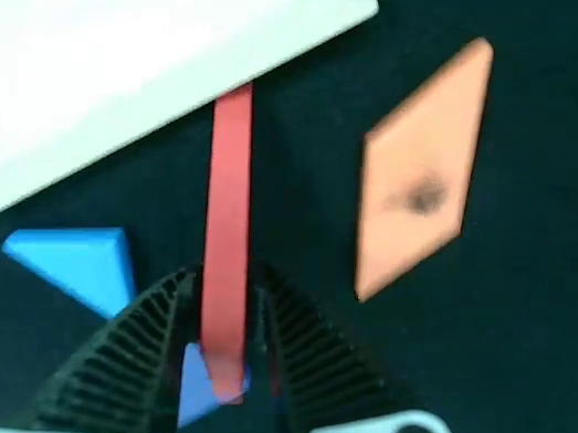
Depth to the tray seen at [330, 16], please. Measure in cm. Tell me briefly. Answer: It's about 12.3 cm away.
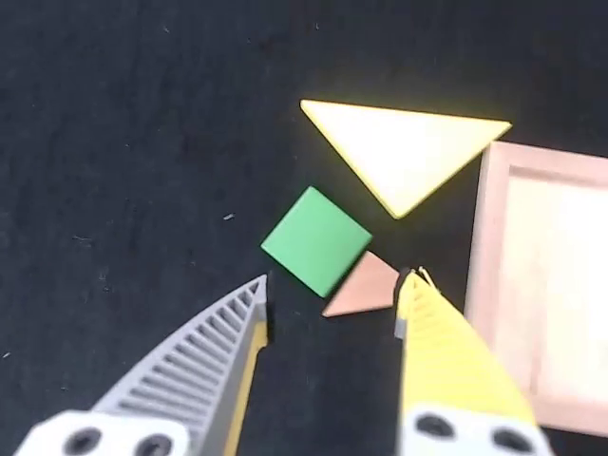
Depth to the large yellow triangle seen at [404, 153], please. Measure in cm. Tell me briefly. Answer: It's about 19.2 cm away.
